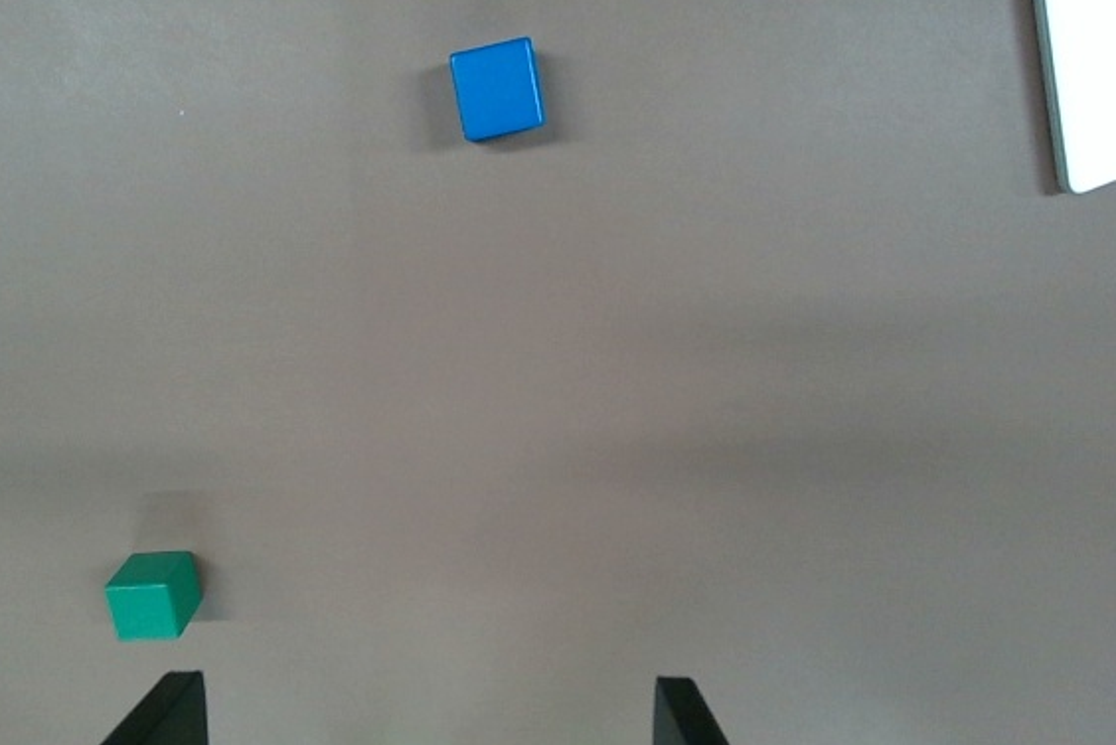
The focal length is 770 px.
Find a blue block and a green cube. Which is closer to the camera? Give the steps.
Blue block: at (494, 78), depth ~ 45.1 cm
Green cube: at (153, 593), depth ~ 56.7 cm
Depths: 45.1 < 56.7
Closer: blue block
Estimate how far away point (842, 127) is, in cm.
50.4
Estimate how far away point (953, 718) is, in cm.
67.0
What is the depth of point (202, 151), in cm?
50.7
